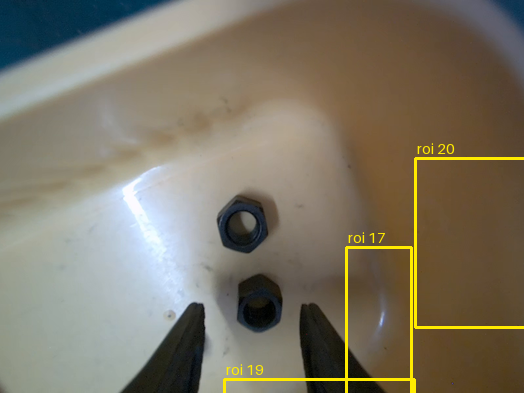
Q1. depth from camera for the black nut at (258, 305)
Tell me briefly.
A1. Maybe 110 mm.

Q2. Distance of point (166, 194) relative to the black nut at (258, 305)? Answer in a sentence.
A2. I'd say 68 mm.

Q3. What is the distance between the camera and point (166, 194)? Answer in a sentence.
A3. The camera is 97 mm from point (166, 194).

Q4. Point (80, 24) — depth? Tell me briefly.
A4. Somewhere near 83 mm.

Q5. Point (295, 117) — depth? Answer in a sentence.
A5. Its depth is about 102 mm.

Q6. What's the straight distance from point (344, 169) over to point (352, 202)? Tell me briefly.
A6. Best guess: 16 mm.

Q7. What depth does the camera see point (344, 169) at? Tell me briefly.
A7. Approximately 111 mm.

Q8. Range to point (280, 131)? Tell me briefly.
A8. About 102 mm.

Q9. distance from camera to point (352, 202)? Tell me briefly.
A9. Roughly 114 mm.

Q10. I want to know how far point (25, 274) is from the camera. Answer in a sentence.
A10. It's 93 mm away.

